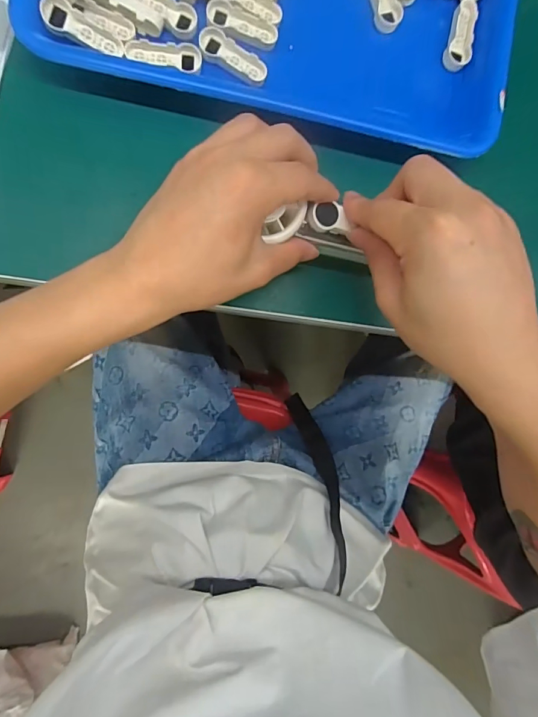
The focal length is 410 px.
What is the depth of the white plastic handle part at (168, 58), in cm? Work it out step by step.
Opposite edges: (124, 44), (202, 61)
Actual size ≈ 5.4 cm
Size in pixels = √((202 - 124)² + (61 - 44)²) = 80 px
Distance = focal length · actual size / size in pixels = 410 · 5.4 / 80 = 27.7 cm
